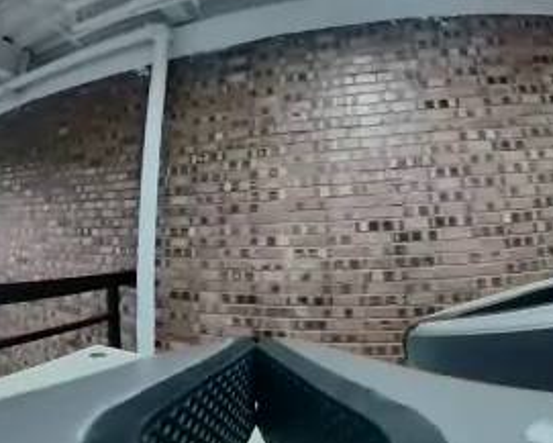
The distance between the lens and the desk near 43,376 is 70.5 cm.
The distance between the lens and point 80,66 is 196.6 cm.
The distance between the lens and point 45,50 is 220.9 cm.
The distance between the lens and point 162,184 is 175.9 cm.
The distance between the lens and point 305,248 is 156.0 cm.
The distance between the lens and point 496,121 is 138.7 cm.
